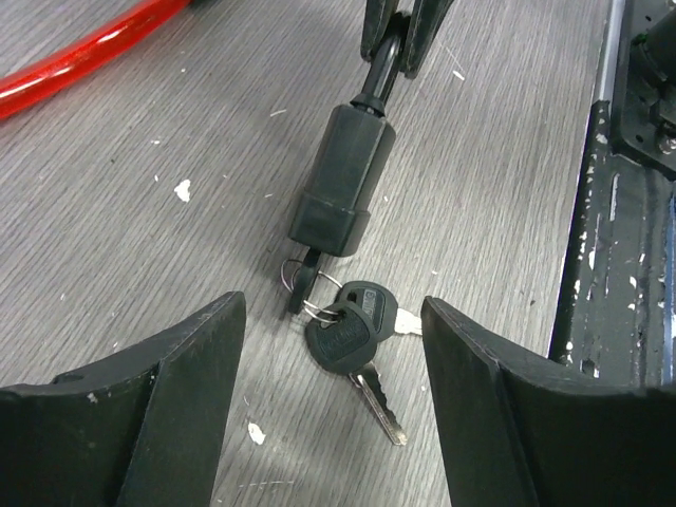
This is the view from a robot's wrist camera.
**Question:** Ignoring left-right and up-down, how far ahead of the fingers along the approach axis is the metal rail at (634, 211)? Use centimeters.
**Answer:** Still 10.5 cm.

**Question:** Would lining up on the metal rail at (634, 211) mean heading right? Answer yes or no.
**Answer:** yes

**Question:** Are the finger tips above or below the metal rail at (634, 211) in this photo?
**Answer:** In the photo, the finger tips are below the metal rail at (634, 211).

